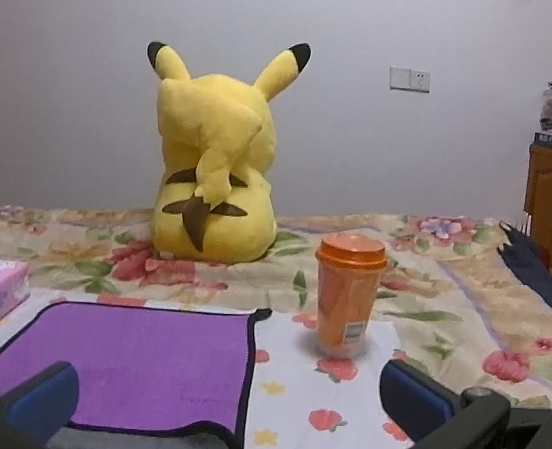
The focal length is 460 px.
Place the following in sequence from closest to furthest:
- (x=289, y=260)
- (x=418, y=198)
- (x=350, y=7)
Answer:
(x=289, y=260), (x=350, y=7), (x=418, y=198)

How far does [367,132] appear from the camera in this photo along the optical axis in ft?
5.899

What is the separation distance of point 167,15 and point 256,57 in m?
0.404

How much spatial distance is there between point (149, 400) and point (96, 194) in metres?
1.636

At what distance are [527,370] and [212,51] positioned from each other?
5.231 ft

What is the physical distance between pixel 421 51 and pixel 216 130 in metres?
1.285

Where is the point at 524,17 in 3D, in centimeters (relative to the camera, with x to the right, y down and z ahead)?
(109.1, -90.6, 163.0)

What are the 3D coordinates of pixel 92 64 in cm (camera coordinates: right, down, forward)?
(-75.0, -68.2, 172.4)

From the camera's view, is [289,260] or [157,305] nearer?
[157,305]

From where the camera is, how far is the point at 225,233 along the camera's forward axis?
0.816 metres

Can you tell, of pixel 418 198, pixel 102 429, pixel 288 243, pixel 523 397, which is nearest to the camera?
pixel 102 429

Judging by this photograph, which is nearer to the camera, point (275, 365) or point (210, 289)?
point (275, 365)

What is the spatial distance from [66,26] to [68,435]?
1847mm

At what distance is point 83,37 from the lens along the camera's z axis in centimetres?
169.2

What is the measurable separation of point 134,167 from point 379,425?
165.8 centimetres

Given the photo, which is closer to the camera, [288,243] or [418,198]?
[288,243]

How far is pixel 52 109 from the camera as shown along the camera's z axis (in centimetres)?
177.1

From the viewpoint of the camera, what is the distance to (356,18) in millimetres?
1679

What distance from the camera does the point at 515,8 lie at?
1624mm

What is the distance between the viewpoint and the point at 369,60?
1722mm

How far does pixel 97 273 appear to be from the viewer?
763mm

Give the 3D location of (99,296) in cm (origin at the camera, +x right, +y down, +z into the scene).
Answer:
(-25.4, 10.3, 62.2)

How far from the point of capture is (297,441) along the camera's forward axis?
0.369m
